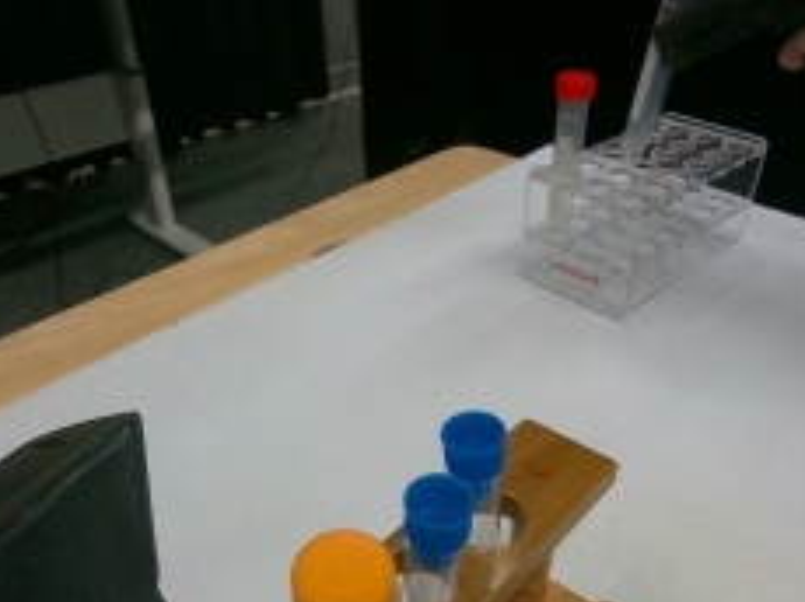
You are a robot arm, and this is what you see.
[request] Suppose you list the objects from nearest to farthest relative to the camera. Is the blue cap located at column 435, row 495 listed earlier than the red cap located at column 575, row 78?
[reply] yes
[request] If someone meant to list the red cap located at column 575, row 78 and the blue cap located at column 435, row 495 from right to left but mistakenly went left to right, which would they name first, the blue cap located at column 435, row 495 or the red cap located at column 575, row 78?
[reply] the blue cap
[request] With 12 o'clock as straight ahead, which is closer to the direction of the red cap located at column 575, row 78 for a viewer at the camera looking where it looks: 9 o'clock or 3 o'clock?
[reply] 3 o'clock
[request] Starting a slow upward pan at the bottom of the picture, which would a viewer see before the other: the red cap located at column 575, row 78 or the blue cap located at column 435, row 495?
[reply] the blue cap
